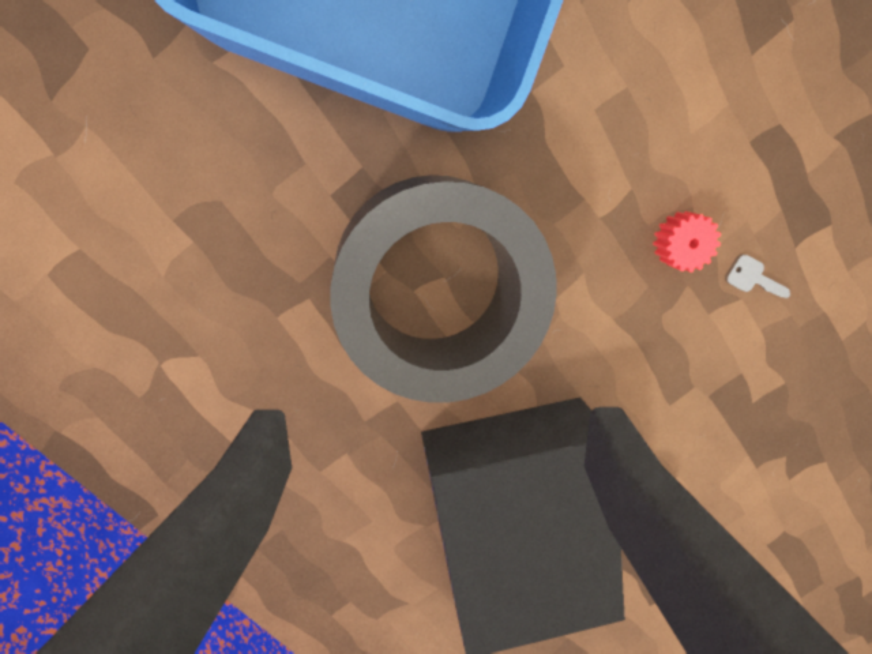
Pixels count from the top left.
The off-center distance of the roll of tape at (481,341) from the gripper centerline is 2.5 cm to the right.
The distance from the fingertips to the box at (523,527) is 18.4 cm.
To face the gear head-on, the arm should shift in its camera frame up.
